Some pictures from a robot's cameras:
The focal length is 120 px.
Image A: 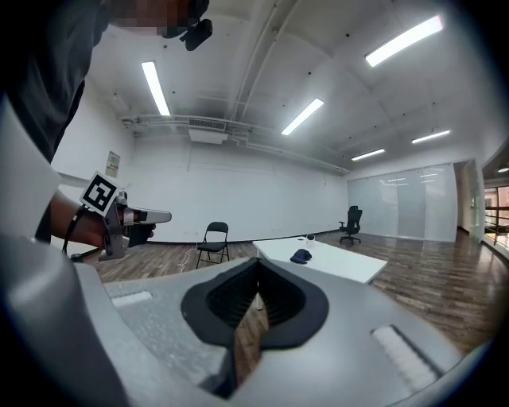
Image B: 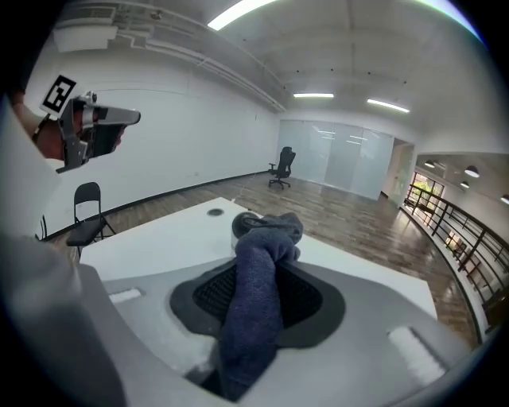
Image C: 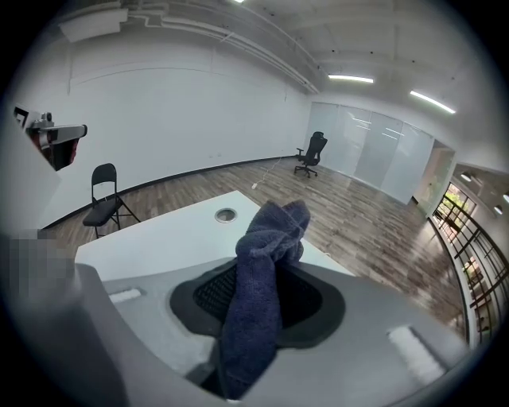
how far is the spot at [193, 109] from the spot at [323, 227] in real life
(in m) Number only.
2.81
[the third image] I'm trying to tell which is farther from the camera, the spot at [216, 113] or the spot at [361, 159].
spot at [361, 159]
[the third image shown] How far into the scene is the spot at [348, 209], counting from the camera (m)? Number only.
1.71
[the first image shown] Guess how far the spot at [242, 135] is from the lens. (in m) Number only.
2.76
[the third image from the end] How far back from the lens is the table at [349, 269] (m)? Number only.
0.50
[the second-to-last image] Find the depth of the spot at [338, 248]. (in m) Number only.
1.24
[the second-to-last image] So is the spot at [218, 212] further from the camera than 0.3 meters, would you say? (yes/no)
Yes.
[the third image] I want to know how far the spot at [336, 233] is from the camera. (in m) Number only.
1.27
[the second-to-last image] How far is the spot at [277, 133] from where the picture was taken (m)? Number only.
4.43
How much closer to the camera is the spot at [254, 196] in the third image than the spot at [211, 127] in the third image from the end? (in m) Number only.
0.41
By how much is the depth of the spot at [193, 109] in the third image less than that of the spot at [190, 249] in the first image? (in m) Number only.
0.73
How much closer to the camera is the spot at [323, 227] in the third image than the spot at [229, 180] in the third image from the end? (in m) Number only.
1.76
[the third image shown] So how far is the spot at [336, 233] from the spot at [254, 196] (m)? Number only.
1.25
